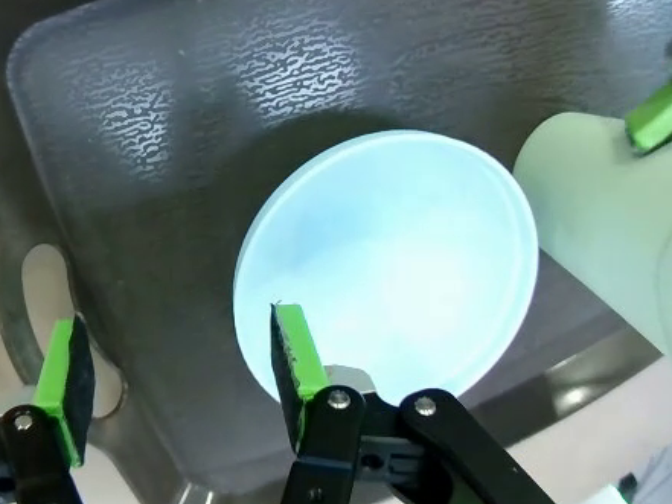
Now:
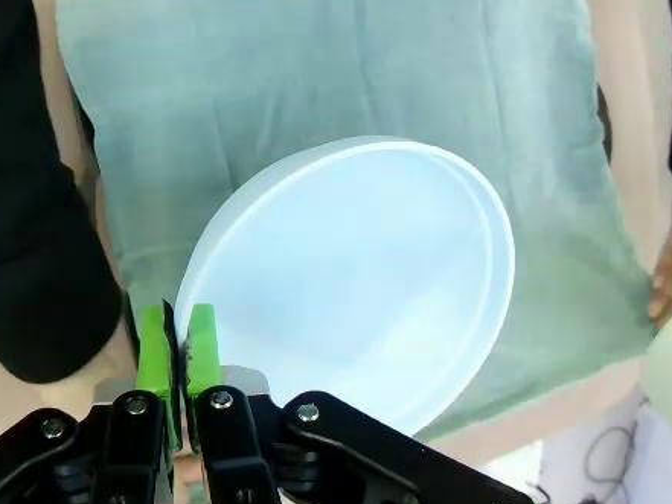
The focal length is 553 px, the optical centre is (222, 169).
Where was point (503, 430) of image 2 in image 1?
[613, 461]
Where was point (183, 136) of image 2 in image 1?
[159, 166]
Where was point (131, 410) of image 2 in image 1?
on the gripper
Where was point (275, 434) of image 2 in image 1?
on the gripper
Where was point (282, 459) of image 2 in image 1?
on the gripper
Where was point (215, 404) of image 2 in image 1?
on the gripper
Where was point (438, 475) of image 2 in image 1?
on the gripper
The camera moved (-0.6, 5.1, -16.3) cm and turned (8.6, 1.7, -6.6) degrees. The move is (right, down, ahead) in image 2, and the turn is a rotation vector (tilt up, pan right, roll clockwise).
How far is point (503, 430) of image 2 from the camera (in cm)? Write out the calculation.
In image 1: (613, 461)
Lens distortion: too large to triangulate
Depth by eye ≈ 43.5 cm
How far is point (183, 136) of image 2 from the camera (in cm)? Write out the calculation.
In image 1: (159, 166)
Lens distortion: small
Corrected for the turn = (159, 166) rotated by (-8.6, -1.7, 6.6) degrees = (138, 241)
Parallax in y = 241 − 136 = 105 px
Pixels from centre = 241 − 169 = 72 px
Depth = (focal length × move down − pixels from centre × move ahead) / parallax = (553 × 5.1 − 72 × (-16.3)) / 105 = (2820.3 − (-1173.6)) / 105 = 3993.9 / 105 = 38.0 cm
